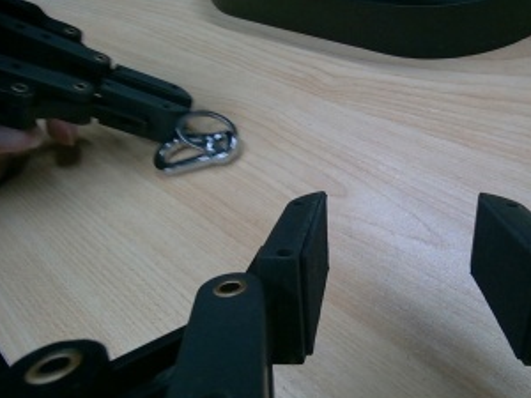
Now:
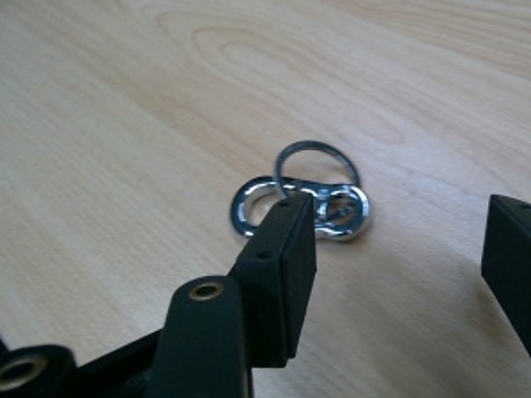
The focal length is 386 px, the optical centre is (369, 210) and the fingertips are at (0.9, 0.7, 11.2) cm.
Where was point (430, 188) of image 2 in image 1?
[366, 231]
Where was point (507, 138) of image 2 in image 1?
[429, 189]
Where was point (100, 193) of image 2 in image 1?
[102, 246]
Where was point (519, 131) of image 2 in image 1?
[439, 182]
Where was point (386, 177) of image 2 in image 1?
[332, 224]
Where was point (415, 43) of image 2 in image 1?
[361, 115]
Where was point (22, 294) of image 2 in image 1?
[31, 331]
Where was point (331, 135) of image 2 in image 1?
[290, 192]
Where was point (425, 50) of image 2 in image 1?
[369, 121]
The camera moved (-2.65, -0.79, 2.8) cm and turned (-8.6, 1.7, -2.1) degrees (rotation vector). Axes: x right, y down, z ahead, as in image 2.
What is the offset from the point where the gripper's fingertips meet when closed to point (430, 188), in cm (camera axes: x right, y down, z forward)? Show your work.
Match in image 1: (366, 231)
Lens distortion: small
Without the rotation = (366, 231) rotated by (8.6, -1.7, 2.1) degrees = (355, 173)
Parallax in x = 355 - 430 = -75 px
Pixels from centre = 355 - 369 = -14 px
Depth = (focal length * move right - pixels from centre * move ahead) / parallax = (386 * (-2.65) - (-14) * 2.8) / (-75) = (-1022.9 - (-39.2)) / (-75) = -983.7 / (-75) = 13.1 cm
Right of the camera = (x - centre x) * depth / focal length = (430 - 369) * 13.1 / 386 = 2.1 cm
Down from the camera = (y - centre y) * depth / focal length = (188 - 210) * 13.1 / 386 = -0.7 cm
From the fingertips = (right, down, depth) - fingertips = (2.1, -0.7, 13.1) - (0.9, 0.7, 11.2) = (1.2, -1.4, 1.9) cm
Is that point where the fingertips would close? no
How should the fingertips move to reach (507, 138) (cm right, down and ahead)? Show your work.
Match in image 1: (429, 189)
Lens distortion: small
Without the rotation = (429, 189) rotated by (8.6, -1.7, 2.1) degrees = (420, 132)
Parallax in x = 420 - 507 = -87 px
Pixels from centre = 420 - 369 = 51 px
Depth = (focal length * move right - pixels from centre * move ahead) / parallax = (386 * (-2.65) - 51 * 2.8) / (-87) = (-1022.9 - 142.8) / (-87) = -1165.7 / (-87) = 13.4 cm
Right of the camera = (x - centre x) * depth / focal length = (507 - 369) * 13.4 / 386 = 4.8 cm
Down from the camera = (y - centre y) * depth / focal length = (138 - 210) * 13.4 / 386 = -2.5 cm
From the fingertips = (right, down, depth) - fingertips = (4.8, -2.5, 13.4) - (0.9, 0.7, 11.2) = (3.9, -3.2, 2.2) cm
Is that point where the fingertips would close? no
